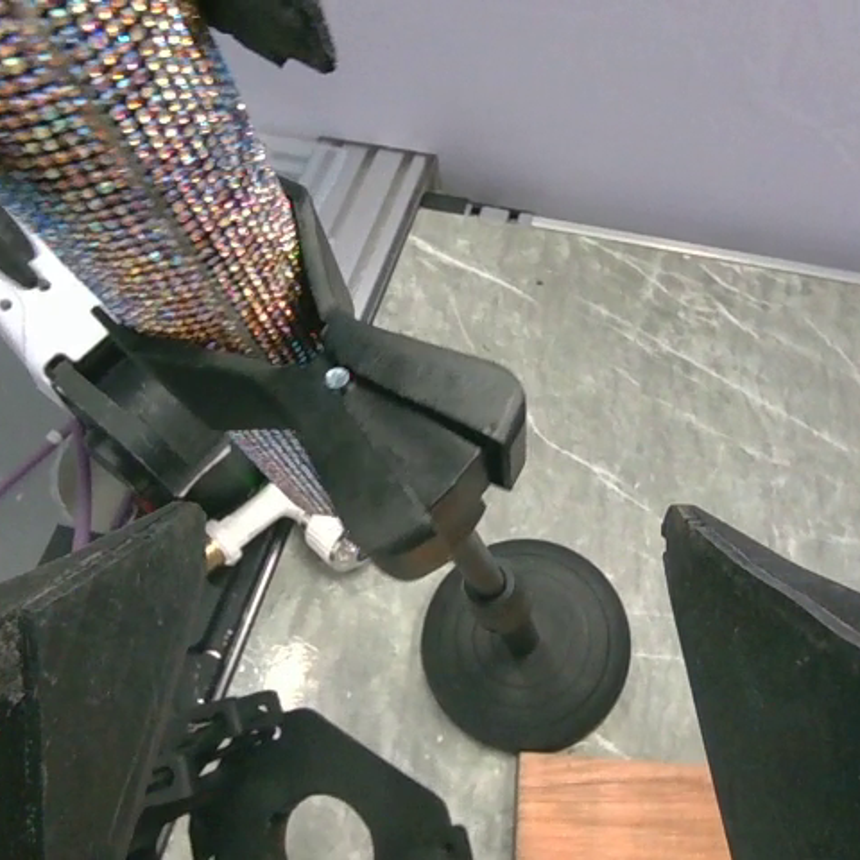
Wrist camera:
Input: What's the along-axis gap between the gripper tips and the glitter microphone near (79, 94)? Reply in plain English.
Output: Approximately 10 millimeters.
Input: To get my fingers lined up with the glitter microphone near (79, 94), which way and how far do I move sideways? Reply in plain English.
Output: 41 millimeters left, more or less.
